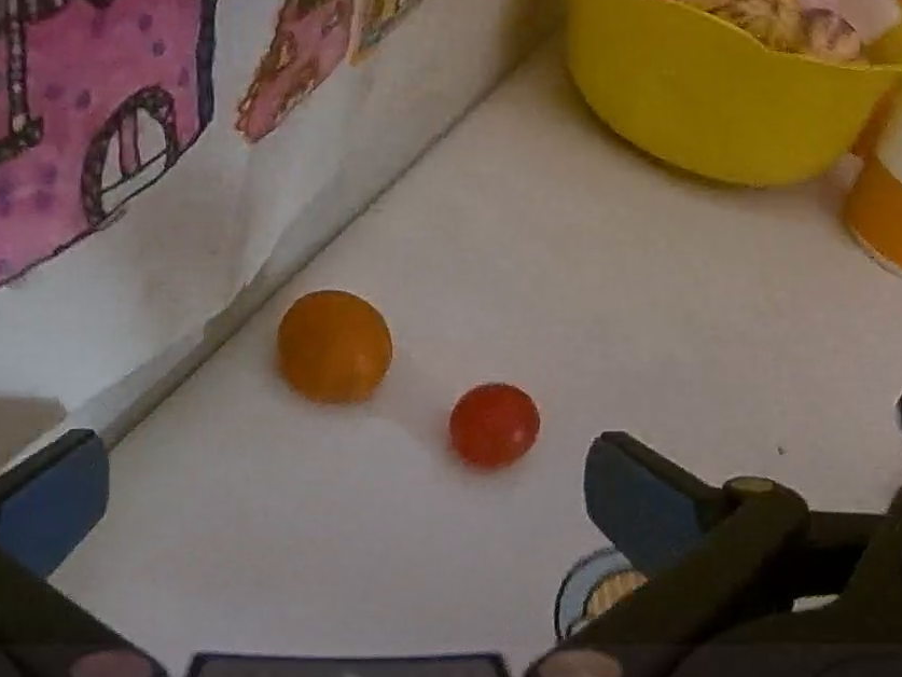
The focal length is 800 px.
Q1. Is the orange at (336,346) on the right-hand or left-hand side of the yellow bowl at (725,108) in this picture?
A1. left

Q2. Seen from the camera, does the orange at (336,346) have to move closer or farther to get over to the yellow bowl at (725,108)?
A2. farther

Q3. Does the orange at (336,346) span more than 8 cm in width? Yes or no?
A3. no

